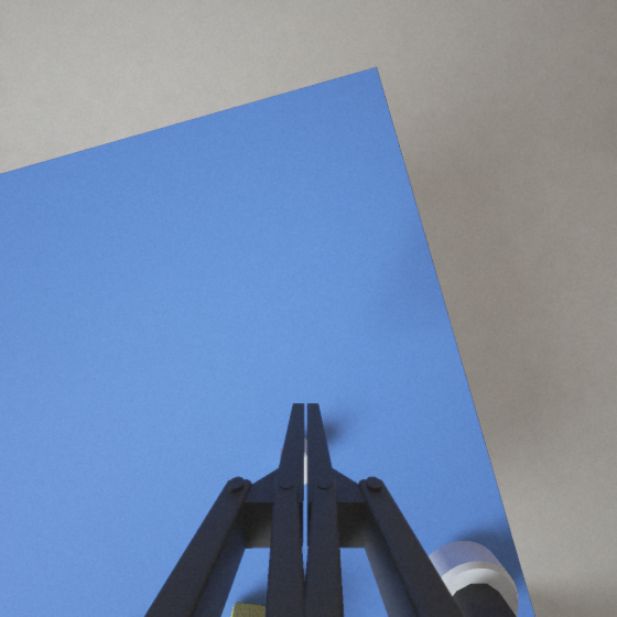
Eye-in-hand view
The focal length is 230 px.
Distance from the end of the fingers to the spot at 40,169, please. Report lengths in cm. Reply in plain English.
Answer:
Distance from the fingertips to the spot at 40,169: 26.4 centimeters.
How far is the spot at 272,201 beyond where the jaws currently end, along the gripper axis (cm)? Reply in plain English.
Answer:
Measured along the approach axis, the fingertips are short of the spot at 272,201 by 6.3 centimeters.
Test item: indicate whether the spot at 272,201 is located left or right of the gripper. Reply in plain English.
Answer:
With the gripper as reference, the spot at 272,201 sits to the left.
